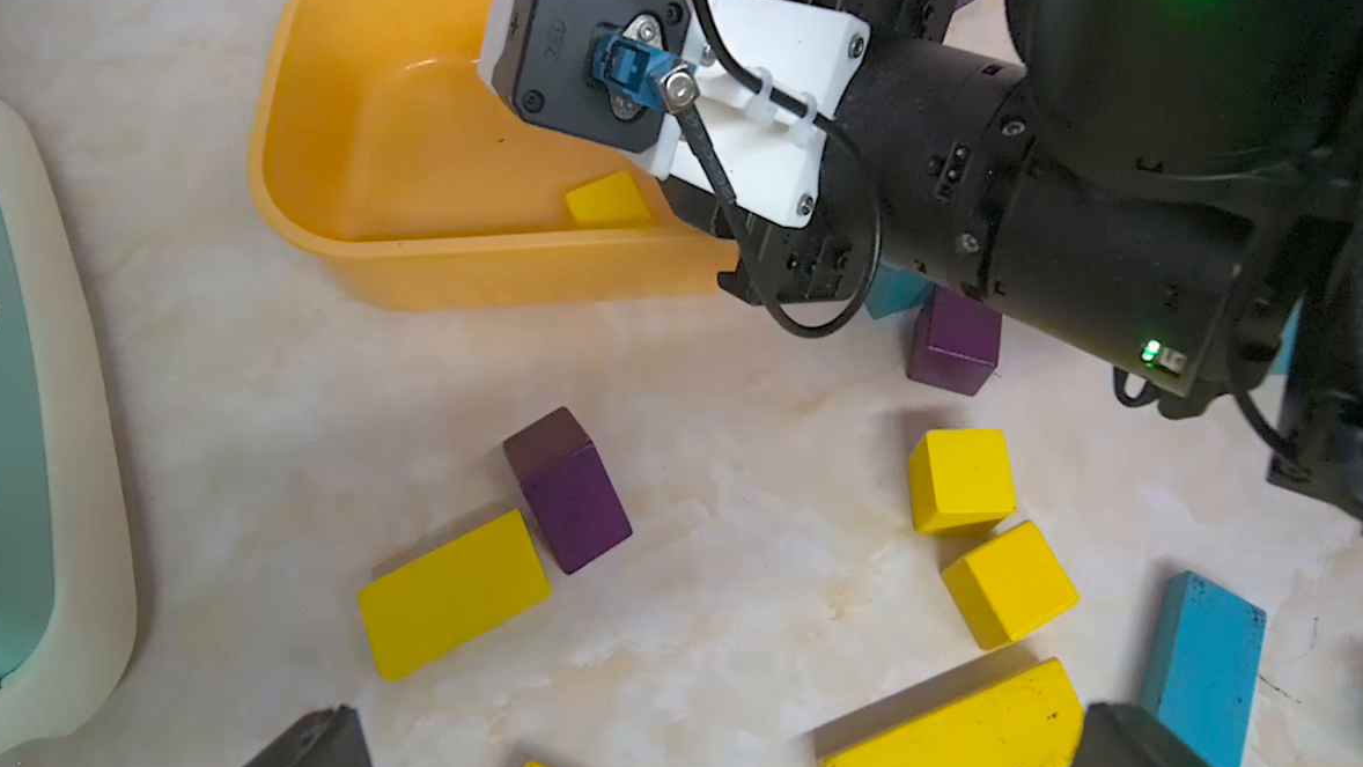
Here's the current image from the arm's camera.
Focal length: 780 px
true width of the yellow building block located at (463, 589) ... 3.2 cm
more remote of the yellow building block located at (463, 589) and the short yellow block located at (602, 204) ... the short yellow block
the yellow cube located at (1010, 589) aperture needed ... 3.8 cm
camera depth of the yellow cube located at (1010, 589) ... 26.9 cm
